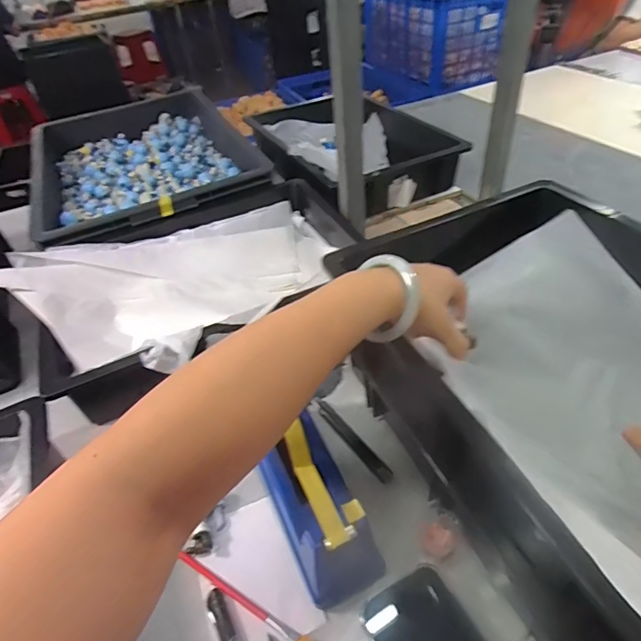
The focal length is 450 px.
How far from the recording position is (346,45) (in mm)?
541

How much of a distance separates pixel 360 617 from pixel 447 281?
11.54 inches

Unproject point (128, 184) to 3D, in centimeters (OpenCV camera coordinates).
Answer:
(-38.7, -27.6, 90.7)

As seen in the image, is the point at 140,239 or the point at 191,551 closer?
the point at 191,551

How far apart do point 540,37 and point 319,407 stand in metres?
1.61

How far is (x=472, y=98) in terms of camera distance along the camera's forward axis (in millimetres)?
1234

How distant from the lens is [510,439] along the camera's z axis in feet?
1.25

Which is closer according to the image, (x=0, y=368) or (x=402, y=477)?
(x=402, y=477)

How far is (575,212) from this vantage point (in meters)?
0.51

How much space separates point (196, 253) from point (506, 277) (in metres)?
0.46

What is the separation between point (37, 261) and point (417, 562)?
0.60 m

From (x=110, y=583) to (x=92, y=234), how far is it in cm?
62.2

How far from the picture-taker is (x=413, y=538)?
1.368ft

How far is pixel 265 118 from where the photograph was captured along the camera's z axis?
101.9 centimetres

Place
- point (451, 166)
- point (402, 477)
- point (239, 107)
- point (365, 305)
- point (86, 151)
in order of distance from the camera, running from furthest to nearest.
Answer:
point (239, 107)
point (86, 151)
point (451, 166)
point (402, 477)
point (365, 305)

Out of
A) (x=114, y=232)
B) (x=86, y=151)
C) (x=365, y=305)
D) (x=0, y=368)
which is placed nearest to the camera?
(x=365, y=305)

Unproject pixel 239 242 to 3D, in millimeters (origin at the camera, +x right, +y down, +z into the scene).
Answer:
(-133, -128, 736)

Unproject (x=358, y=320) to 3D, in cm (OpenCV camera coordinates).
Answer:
(2.4, 0.0, 29.1)

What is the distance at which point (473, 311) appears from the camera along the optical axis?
1.571ft

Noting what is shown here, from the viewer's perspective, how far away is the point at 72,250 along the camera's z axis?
2.196 ft

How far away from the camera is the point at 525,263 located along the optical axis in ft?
1.68

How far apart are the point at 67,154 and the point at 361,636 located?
1.06m

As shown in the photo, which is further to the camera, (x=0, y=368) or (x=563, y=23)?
(x=563, y=23)
